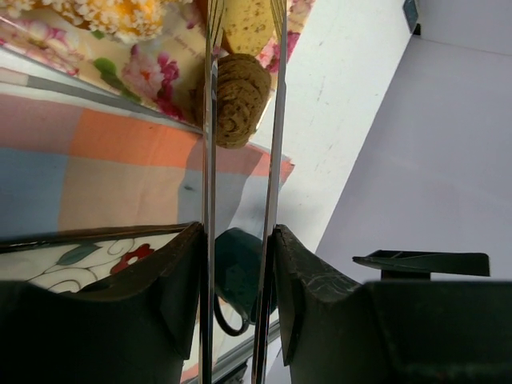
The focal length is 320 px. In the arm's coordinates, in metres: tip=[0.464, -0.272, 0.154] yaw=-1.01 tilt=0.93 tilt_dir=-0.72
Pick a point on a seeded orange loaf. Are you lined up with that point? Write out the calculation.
Seeded orange loaf: pixel (132, 20)
Where the gripper would land if it went straight down: (97, 151)
Gap right in the picture ≈ -0.003 m
Gap up in the picture ≈ 0.084 m
Picture right, in the arm's axes = (cos(yaw), sin(yaw)) = (cos(-1.01), sin(-1.01)) = (0.532, -0.847)
Picture up, in the arm's axes = (-sin(yaw), cos(yaw)) = (0.847, 0.532)
Move = gap right × picture right + gap up × picture up = -0.003 × (0.532, -0.847) + 0.084 × (0.847, 0.532) = (0.070, 0.047) m
New position = tip + move = (0.464, -0.272) + (0.070, 0.047) = (0.534, -0.225) m
Distance to move = √(0.070² + 0.047²) = 0.084 m
Lined up (within 0.02 m)? 0.084 ≥ 0.02, so no
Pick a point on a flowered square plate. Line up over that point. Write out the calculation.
Flowered square plate: pixel (155, 72)
Where the gripper would land if it went straight down: (97, 151)
Gap right in the picture ≈ 0.057 m
Gap up in the picture ≈ 0.038 m
Picture right, in the arm's axes = (cos(yaw), sin(yaw)) = (cos(-1.01), sin(-1.01)) = (0.532, -0.847)
Picture up, in the arm's axes = (-sin(yaw), cos(yaw)) = (0.847, 0.532)
Move = gap right × picture right + gap up × picture up = 0.057 × (0.532, -0.847) + 0.038 × (0.847, 0.532) = (0.063, -0.028) m
New position = tip + move = (0.464, -0.272) + (0.063, -0.028) = (0.527, -0.300) m
Distance to move = √(0.063² + (-0.028)²) = 0.069 m
Lined up before the move (within 0.02 m)? 0.069 ≥ 0.02, so no
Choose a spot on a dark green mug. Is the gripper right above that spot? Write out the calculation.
Dark green mug: pixel (238, 250)
Where the gripper would land if it went straight down: (97, 151)
Gap right in the picture ≈ 0.107 m
Gap up in the picture ≈ -0.170 m
Picture right, in the arm's axes = (cos(yaw), sin(yaw)) = (cos(-1.01), sin(-1.01)) = (0.532, -0.847)
Picture up, in the arm's axes = (-sin(yaw), cos(yaw)) = (0.847, 0.532)
Move = gap right × picture right + gap up × picture up = 0.107 × (0.532, -0.847) + (-0.170) × (0.847, 0.532) = (-0.087, -0.181) m
New position = tip + move = (0.464, -0.272) + (-0.087, -0.181) = (0.377, -0.453) m
Distance to move = √((-0.087)² + (-0.181)²) = 0.201 m
Lined up (within 0.02 m)? 0.201 ≥ 0.02, so no
